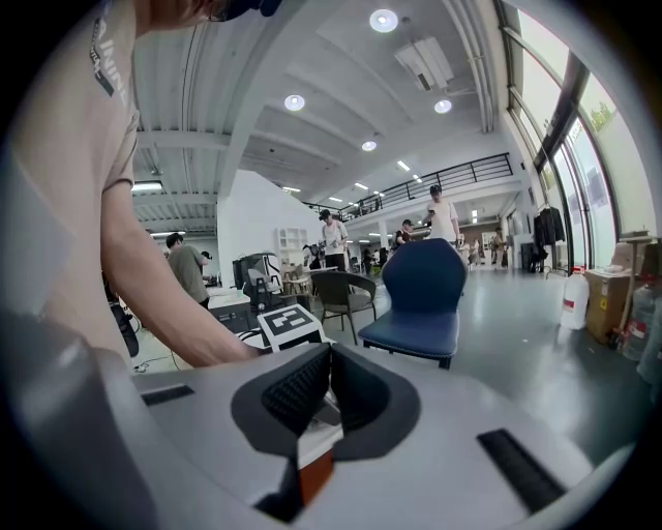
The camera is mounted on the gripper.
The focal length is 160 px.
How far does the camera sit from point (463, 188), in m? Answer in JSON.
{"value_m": 3.79}

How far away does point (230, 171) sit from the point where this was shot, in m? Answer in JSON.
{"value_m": 1.94}

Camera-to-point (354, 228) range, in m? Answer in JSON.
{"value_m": 6.61}

